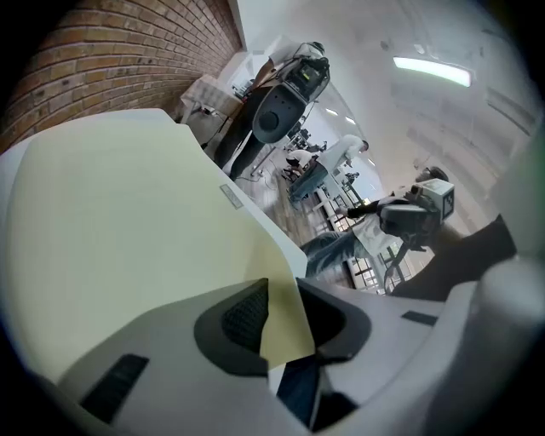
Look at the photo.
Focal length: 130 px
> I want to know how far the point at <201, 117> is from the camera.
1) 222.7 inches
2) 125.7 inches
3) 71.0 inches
3
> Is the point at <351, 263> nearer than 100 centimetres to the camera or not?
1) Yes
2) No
2
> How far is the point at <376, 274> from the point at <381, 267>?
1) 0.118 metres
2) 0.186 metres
2
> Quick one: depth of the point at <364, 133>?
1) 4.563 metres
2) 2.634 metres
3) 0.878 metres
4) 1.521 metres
2
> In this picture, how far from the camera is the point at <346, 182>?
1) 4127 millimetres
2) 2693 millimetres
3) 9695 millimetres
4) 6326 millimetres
2
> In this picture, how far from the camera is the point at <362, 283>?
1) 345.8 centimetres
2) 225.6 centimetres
2
